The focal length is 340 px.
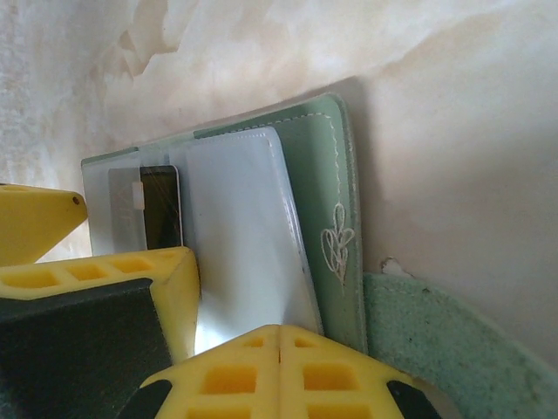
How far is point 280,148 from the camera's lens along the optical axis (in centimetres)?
8.9

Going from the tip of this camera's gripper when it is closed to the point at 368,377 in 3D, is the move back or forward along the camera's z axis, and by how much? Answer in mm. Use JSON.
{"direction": "back", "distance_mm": 29}

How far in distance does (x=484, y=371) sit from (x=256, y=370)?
4.4 cm

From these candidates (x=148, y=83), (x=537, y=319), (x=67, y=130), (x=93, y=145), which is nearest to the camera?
(x=537, y=319)

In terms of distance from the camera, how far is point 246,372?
71 mm

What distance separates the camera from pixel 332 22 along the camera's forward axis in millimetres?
79

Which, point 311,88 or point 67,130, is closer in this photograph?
point 311,88

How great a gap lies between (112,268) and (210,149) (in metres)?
0.044

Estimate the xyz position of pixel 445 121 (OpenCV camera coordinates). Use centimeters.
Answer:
(3.2, -1.8, 6.6)

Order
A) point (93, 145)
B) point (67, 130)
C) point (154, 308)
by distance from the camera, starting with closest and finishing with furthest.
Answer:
point (154, 308) → point (93, 145) → point (67, 130)

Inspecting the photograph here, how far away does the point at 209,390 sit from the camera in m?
0.071

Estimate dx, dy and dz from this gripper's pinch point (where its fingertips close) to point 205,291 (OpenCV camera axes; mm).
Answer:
(-26, -8, 26)

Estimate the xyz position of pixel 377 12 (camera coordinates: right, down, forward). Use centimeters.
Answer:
(2.1, -4.2, 7.2)

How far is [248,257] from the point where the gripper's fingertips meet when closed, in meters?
0.025

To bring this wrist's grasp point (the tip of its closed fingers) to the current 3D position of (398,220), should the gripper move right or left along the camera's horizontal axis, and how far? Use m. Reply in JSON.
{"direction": "right", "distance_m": 0.025}

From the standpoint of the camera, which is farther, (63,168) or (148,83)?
(63,168)

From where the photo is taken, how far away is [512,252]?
0.061 m

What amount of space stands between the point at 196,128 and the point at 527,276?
10.2cm

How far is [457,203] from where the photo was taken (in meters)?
0.066

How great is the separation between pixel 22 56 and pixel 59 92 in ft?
0.258

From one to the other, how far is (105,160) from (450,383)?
15.9cm

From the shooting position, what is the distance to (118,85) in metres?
0.154

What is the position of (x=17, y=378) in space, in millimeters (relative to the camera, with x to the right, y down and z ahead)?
(-47, 30, 61)

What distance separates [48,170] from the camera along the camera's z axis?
0.784ft

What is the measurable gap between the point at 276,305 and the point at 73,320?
4.9cm

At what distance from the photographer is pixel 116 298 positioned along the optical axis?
0.245 feet

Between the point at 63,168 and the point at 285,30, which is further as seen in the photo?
the point at 63,168
